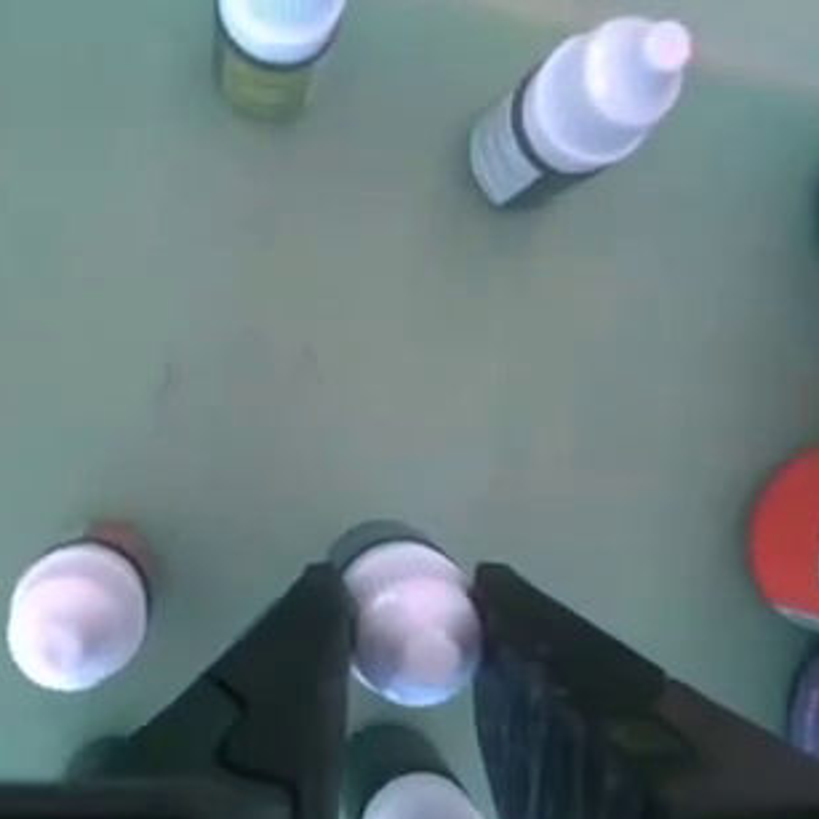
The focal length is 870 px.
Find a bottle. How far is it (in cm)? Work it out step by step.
Position in the image: (569, 124)
Endpoints: (542, 64), (625, 155)
Span in pixels = sqrt((625 - 542)^2 + (155 - 64)^2) = 123 px
Real span ≈ 1.7 cm
Depth = focal length * real span / span in pixels = 870 * 1.7 / 123 = 12.0 cm
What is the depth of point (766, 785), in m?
0.058
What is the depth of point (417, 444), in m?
0.153
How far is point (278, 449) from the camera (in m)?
0.150
